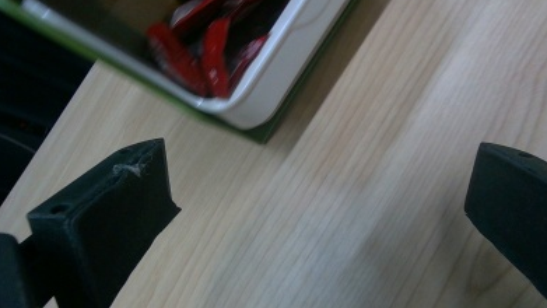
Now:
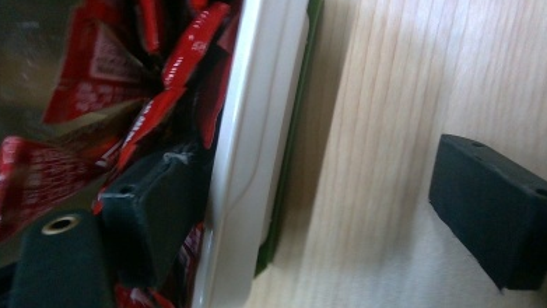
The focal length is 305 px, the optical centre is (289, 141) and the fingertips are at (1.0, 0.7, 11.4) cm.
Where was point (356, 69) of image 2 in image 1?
[397, 9]
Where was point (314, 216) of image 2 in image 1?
[313, 120]
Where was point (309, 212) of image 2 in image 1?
[313, 114]
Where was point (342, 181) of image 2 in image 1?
[346, 101]
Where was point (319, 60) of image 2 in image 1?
out of view
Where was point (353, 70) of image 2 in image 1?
[394, 9]
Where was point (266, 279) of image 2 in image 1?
[256, 154]
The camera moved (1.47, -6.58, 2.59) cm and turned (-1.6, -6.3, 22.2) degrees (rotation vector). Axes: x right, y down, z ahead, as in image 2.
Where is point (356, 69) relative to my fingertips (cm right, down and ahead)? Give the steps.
Match in image 1: (397, 9)
Lens distortion: small
Without the rotation = (397, 9) rotated by (1.6, 6.3, -22.2) degrees = (374, -46)
Shift in y = -46 - 69 = -115 px
Pixels from centre = -46 - 141 = -187 px
Depth = (focal length * move down - pixels from centre * move ahead) / shift = (305 * (-6.58) - (-187) * 2.59) / (-115) = (-2006.9 - (-484.33)) / (-115) = -1522.57 / (-115) = 13.2 cm
Right of the camera = (x - centre x) * depth / focal length = (356 - 289) * 13.2 / 305 = 2.9 cm
Down from the camera = (y - centre y) * depth / focal length = (69 - 141) * 13.2 / 305 = -3.1 cm
Offset = (right, down, depth) - fingertips = (2.9, -3.1, 13.2) - (1.0, 0.7, 11.4) = (1.9, -3.8, 1.8) cm
Would closing now pinch that exact spot? no
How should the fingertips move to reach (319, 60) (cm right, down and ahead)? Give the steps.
Match in image 1: out of view, so can't triangulate
Depth by eye: about 14.7 cm
Right of the camera = (x - centre x) * depth / focal length = (319 - 289) * 14.7 / 305 = 1.4 cm
Down from the camera = (y - centre y) * depth / focal length = (60 - 141) * 14.7 / 305 = -3.9 cm
Offset = (right, down, depth) - fingertips = (1.4, -3.9, 14.7) - (1.0, 0.7, 11.4) = (0.4, -4.6, 3.3) cm
Would closing now pinch that exact spot? no
